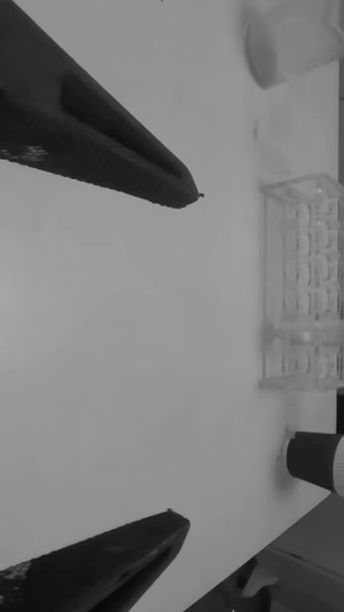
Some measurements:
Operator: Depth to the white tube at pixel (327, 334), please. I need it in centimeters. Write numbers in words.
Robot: forty-five centimetres
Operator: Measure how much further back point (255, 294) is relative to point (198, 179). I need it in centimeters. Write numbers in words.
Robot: seven centimetres
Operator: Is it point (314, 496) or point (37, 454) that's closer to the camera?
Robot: point (37, 454)
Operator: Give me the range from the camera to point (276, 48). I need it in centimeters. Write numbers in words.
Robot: forty-four centimetres
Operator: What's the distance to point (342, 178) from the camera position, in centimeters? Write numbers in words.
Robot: one hundred thirty-eight centimetres
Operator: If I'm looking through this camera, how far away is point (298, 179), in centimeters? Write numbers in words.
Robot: forty-six centimetres
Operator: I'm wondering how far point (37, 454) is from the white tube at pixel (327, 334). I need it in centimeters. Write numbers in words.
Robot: thirty-three centimetres
